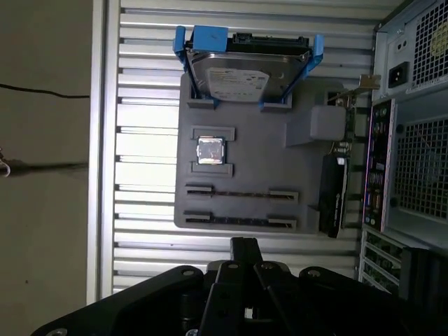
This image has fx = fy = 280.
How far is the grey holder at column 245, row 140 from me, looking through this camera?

approx. 36.5cm

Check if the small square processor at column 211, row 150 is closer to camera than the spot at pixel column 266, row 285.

no

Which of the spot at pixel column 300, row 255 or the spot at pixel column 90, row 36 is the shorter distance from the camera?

the spot at pixel column 300, row 255

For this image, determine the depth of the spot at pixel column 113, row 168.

approx. 37.5cm

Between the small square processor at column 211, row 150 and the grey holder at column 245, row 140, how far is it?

approx. 4.8cm

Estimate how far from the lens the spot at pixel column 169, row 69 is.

approx. 37.0cm

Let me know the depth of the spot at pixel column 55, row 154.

approx. 115.7cm

